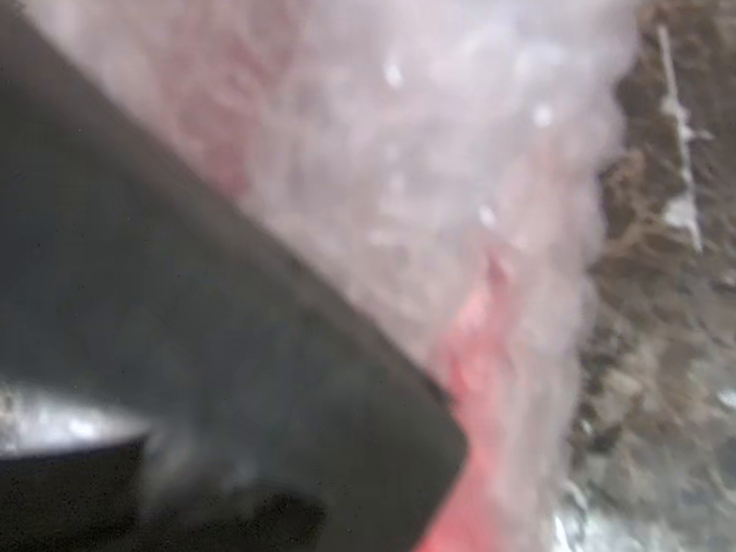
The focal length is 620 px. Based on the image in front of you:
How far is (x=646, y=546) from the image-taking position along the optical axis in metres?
0.122

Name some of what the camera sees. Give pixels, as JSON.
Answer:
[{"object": "wrapped bottle", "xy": [345, 63]}]

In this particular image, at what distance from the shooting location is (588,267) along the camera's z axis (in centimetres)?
11.2

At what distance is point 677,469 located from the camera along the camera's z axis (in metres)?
0.118

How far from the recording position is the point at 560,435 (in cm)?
11.7

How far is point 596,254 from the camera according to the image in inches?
4.39

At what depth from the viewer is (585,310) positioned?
0.114 metres

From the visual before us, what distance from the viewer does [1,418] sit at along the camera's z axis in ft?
0.469

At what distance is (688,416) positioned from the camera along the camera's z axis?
115 mm
